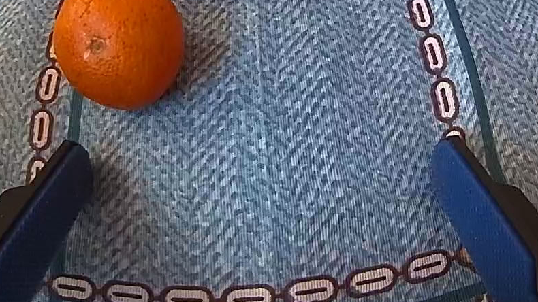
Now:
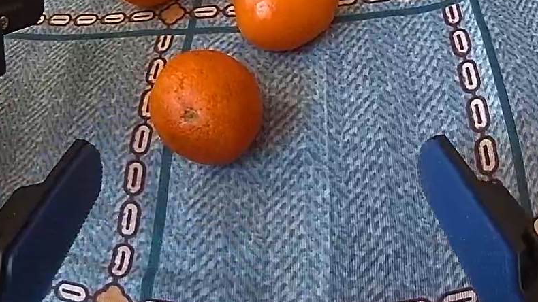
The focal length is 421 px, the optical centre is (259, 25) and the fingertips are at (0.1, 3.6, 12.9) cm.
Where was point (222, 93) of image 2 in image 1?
[135, 18]
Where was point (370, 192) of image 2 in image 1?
[314, 140]
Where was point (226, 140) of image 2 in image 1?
[139, 76]
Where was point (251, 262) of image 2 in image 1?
[177, 227]
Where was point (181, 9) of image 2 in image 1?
out of view
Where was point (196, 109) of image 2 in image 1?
[104, 37]
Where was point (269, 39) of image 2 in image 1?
out of view
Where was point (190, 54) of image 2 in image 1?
out of view
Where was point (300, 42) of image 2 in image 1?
out of view
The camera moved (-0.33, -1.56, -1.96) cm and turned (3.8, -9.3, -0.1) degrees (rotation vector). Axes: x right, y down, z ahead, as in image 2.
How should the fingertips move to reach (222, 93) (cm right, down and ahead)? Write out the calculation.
In image 1: (135, 18)
Lens distortion: small
Without the rotation = (135, 18) rotated by (-3.8, 9.3, 0.1) degrees = (206, 46)
Parallax in y = 46 − 93 = -47 px
Pixels from centre = 46 − 25 = 21 px
Depth = (focal length × move down − pixels from centre × move ahead) / parallax = (421 × (-1.56) − 21 × (-1.96)) / (-47) = (-656.76 − (-41.16)) / (-47) = -615.6 / (-47) = 13.1 cm
Right of the camera = (x − centre x) × depth / focal length = (222 − 259) × 13.1 / 421 = -1.2 cm
Down from the camera = (y − centre y) × depth / focal length = (93 − 25) × 13.1 / 421 = 2.1 cm
Offset = (right, down, depth) − fingertips = (-1.2, 2.1, 13.1) − (0.1, 3.6, 12.9) = (-1.3, -1.5, 0.2) cm
Is that point where the fingertips would close? maybe
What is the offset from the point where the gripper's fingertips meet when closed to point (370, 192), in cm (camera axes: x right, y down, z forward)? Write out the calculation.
In image 1: (314, 140)
Lens distortion: too large to triangulate
Depth by eye ≈ 12.7 cm
Right of the camera ≈ 3.7 cm
Down from the camera ≈ 5.5 cm
Offset = (right, down, depth) − fingertips = (3.7, 5.5, 12.7) − (0.1, 3.6, 12.9) = (3.6, 1.9, -0.2) cm
Is that point where the fingertips would close? maybe
